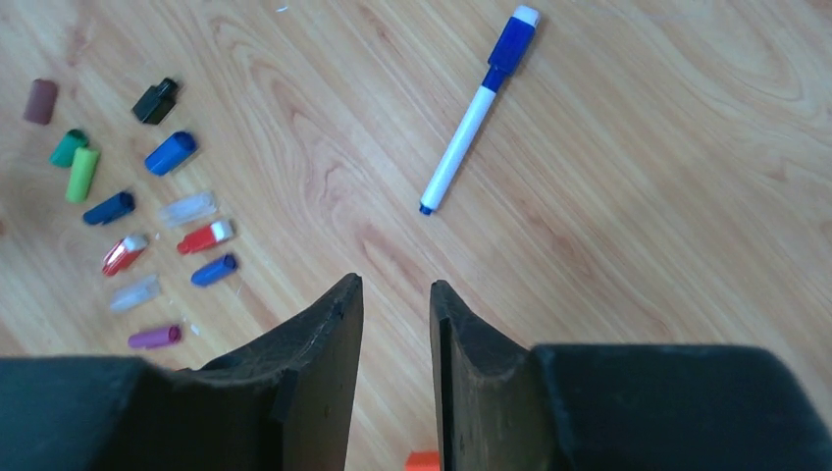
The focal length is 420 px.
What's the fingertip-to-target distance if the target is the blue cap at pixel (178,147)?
Distance is 19.0 centimeters.

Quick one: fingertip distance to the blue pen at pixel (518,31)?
The fingertips are 13.1 centimeters from the blue pen at pixel (518,31).

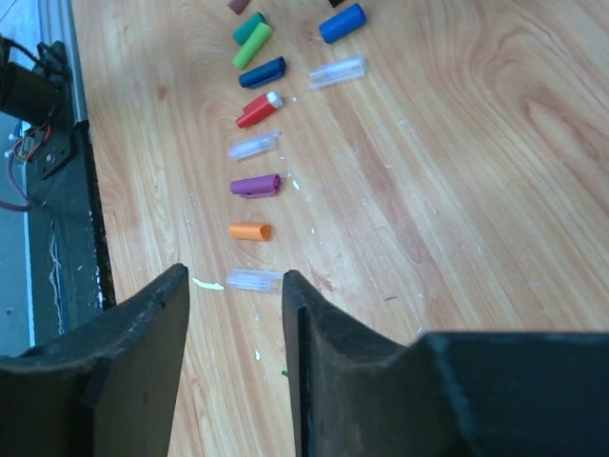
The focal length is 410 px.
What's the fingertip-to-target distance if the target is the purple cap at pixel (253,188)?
Distance is 16.9 centimeters.

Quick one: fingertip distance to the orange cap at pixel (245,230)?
The fingertips are 15.9 centimeters from the orange cap at pixel (245,230).

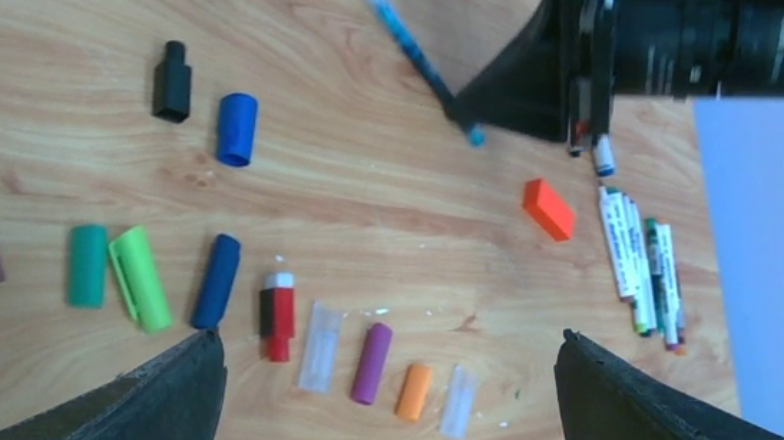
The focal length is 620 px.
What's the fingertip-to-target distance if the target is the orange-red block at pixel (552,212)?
Distance is 34.4 centimeters.

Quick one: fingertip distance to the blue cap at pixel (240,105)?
The fingertips are 17.5 centimeters from the blue cap at pixel (240,105).

